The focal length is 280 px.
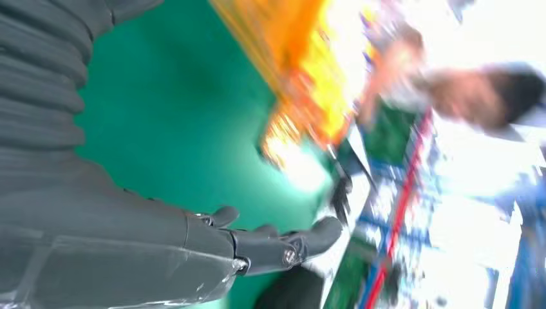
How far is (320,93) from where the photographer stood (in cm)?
56.1

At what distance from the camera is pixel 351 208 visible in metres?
0.98

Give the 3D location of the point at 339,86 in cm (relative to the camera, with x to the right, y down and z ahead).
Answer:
(15.0, -15.7, 61.2)

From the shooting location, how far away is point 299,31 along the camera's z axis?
0.51 metres

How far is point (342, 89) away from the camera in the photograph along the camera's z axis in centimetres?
62.6

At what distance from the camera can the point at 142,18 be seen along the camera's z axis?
0.29 metres

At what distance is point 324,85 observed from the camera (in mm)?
567

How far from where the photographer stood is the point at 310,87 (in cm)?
54.3

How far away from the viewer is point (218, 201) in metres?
0.46

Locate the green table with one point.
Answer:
(167, 116)

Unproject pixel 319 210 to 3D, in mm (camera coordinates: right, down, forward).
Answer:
(151, 170, 883)
